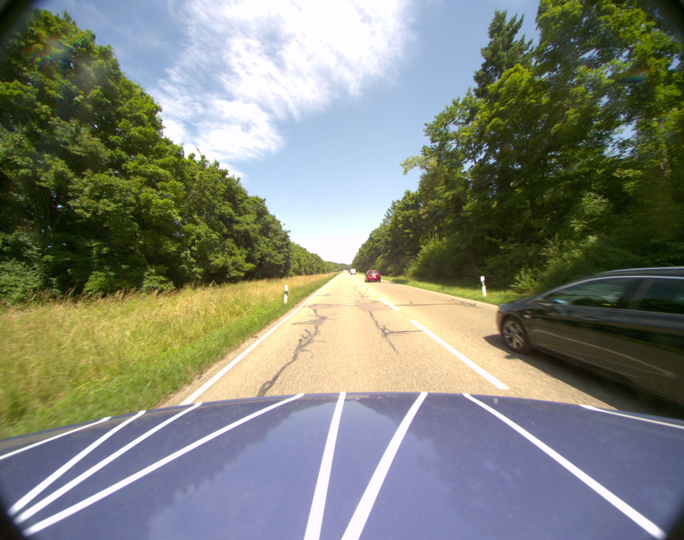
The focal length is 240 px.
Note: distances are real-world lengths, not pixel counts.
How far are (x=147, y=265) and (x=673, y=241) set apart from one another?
2816cm

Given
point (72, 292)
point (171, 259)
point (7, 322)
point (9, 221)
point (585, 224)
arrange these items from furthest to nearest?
1. point (171, 259)
2. point (72, 292)
3. point (9, 221)
4. point (585, 224)
5. point (7, 322)

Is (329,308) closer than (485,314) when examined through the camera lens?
No

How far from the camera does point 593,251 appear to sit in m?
10.7

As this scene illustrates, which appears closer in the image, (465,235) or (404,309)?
(404,309)

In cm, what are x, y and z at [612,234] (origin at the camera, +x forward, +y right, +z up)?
(1098, 1232, 173)

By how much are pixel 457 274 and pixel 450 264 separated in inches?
45.7

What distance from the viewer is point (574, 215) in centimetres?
1448

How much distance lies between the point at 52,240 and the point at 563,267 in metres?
30.1

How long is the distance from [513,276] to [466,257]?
4894mm

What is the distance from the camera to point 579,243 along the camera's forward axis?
11.7 metres

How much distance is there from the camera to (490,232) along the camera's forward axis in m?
16.3

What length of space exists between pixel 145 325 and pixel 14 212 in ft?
68.9

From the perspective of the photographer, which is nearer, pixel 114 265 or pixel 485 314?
pixel 485 314

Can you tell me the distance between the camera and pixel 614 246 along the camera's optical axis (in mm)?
9300

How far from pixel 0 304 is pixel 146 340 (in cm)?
1673

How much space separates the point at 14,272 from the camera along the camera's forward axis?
14818 millimetres

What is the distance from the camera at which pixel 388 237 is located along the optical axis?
200ft

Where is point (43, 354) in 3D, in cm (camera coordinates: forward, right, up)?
(342, -426, -116)

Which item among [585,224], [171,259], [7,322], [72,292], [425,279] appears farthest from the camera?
[425,279]

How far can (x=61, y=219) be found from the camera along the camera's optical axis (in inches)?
600

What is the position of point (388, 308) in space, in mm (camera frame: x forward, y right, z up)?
(10890, 2049, -1601)

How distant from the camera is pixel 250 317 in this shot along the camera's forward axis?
941cm
